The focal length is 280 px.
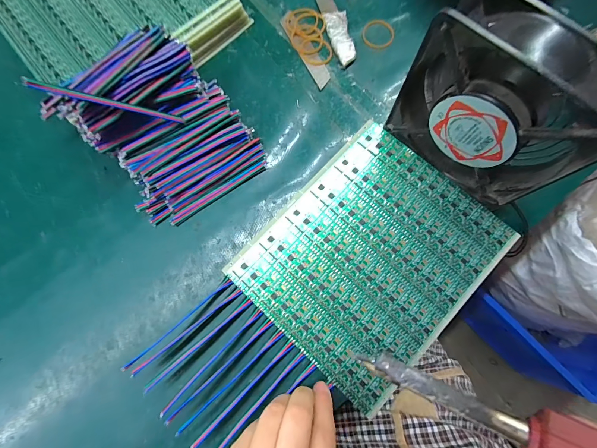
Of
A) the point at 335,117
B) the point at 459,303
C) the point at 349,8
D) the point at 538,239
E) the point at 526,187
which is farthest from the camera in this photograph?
the point at 538,239

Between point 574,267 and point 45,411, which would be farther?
point 574,267

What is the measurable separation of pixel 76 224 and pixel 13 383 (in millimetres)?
134

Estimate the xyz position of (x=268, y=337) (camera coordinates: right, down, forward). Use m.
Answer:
(-0.024, 0.092, 0.228)

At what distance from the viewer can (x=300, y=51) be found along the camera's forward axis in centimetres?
29.1

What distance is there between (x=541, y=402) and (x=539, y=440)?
114.4cm

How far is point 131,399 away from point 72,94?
231 mm

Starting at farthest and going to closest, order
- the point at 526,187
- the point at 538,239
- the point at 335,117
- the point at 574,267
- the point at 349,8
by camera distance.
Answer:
the point at 538,239 → the point at 574,267 → the point at 349,8 → the point at 335,117 → the point at 526,187

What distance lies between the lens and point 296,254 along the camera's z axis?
24.5 cm

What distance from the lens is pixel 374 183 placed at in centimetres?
25.6

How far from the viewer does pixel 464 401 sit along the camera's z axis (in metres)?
0.159

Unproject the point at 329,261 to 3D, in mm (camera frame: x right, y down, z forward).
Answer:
(27, 33, 242)

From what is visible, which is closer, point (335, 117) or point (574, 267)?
point (335, 117)

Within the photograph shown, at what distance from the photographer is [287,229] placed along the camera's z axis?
0.250 metres

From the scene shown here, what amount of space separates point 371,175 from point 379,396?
0.182m

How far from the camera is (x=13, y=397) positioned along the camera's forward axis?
8.89 inches

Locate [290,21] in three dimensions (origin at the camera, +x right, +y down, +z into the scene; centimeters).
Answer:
(-0.8, -21.1, 30.1)

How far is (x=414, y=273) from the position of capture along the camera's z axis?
0.236m

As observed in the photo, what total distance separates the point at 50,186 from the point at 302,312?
0.260 m

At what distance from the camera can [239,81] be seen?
0.287 m

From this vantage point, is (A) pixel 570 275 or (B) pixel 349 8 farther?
(A) pixel 570 275

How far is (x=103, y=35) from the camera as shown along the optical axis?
0.274 m

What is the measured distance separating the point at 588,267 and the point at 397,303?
507 millimetres
